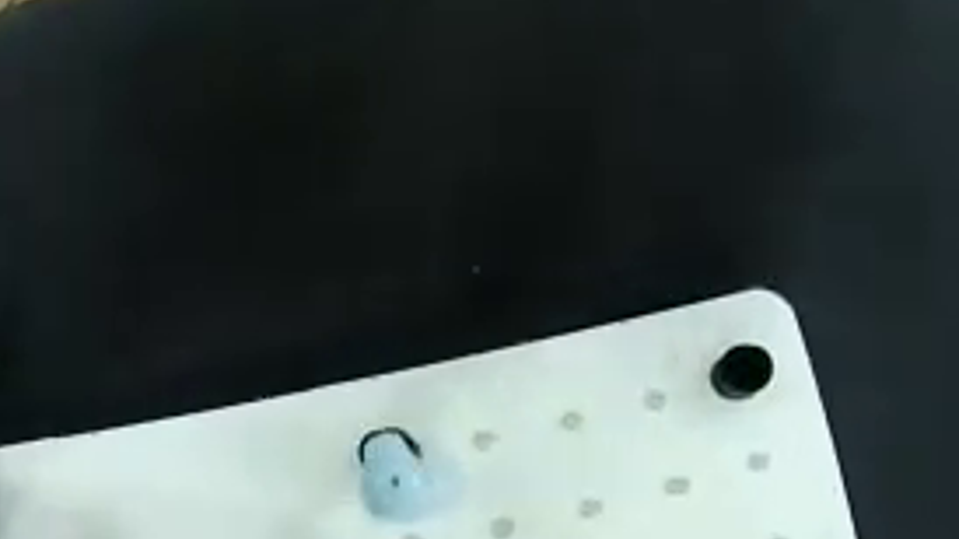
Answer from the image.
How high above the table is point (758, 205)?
Its height is 0mm.
